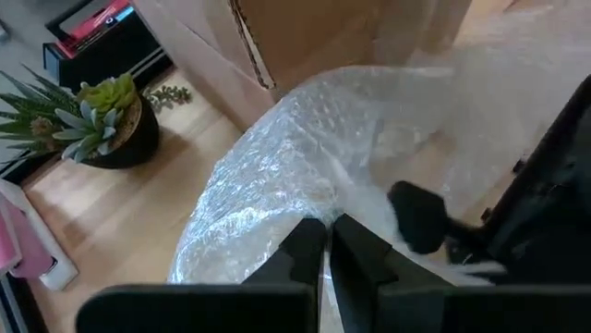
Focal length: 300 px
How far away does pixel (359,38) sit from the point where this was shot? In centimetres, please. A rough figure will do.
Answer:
Roughly 21 cm.
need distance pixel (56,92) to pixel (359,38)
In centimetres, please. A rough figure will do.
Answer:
Somewhere around 30 cm.
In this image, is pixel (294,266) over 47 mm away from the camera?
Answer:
Yes.
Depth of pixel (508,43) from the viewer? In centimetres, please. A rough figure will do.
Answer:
36 cm or so.
